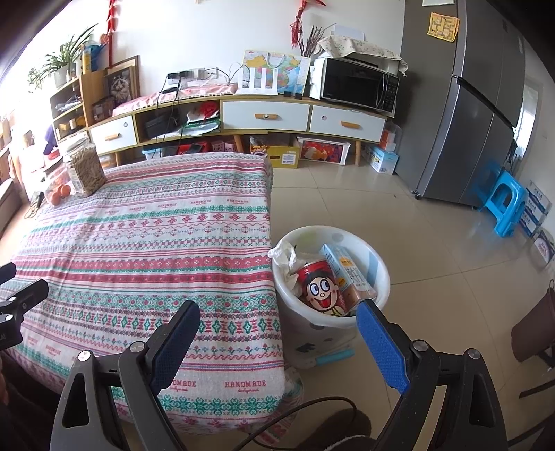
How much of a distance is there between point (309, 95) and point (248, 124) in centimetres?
43.6

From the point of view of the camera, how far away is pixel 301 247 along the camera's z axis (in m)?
0.374

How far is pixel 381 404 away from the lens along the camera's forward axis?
1.294ft

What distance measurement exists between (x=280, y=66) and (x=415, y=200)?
3.826 ft

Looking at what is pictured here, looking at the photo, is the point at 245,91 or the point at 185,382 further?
the point at 245,91

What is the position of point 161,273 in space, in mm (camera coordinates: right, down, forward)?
(-164, 40, 265)

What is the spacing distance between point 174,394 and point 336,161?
1405 millimetres

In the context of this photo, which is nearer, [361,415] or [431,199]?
[361,415]

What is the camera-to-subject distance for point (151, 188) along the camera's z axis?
1.349 feet

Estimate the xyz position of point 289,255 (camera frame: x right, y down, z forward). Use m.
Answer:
(0.015, 0.016, 0.303)

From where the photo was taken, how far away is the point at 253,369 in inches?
7.66

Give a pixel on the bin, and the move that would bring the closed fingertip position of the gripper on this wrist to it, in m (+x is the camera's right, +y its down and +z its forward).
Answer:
(378, 278), offset (0.165, 0.020, 0.199)

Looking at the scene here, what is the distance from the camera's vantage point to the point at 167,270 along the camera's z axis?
0.268 m

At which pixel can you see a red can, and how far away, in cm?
(321, 290), 27.9 cm

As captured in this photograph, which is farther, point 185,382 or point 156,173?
point 156,173

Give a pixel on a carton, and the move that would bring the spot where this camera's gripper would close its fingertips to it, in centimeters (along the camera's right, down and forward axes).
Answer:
[347,271], offset (10.4, 0.5, 18.9)

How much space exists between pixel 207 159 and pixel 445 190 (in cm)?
134.6

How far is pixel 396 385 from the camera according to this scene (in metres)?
0.060

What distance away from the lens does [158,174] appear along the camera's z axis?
1.490 ft

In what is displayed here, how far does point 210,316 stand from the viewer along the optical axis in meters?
0.230
